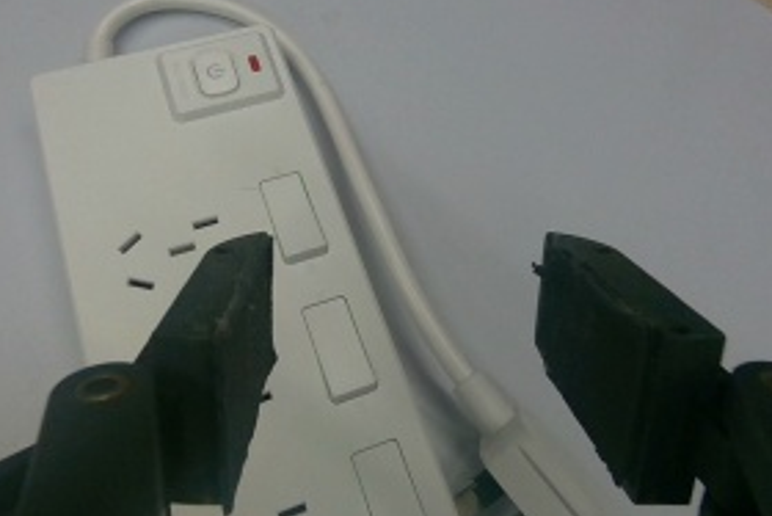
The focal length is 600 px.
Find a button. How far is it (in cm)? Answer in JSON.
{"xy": [379, 464], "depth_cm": 16.5}
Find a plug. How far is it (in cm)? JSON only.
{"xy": [530, 467], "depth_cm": 15.9}
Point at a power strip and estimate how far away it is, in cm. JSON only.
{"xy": [183, 164], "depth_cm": 19.6}
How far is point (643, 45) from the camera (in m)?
0.262
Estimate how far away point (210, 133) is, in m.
0.200
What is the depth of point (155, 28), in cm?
24.3
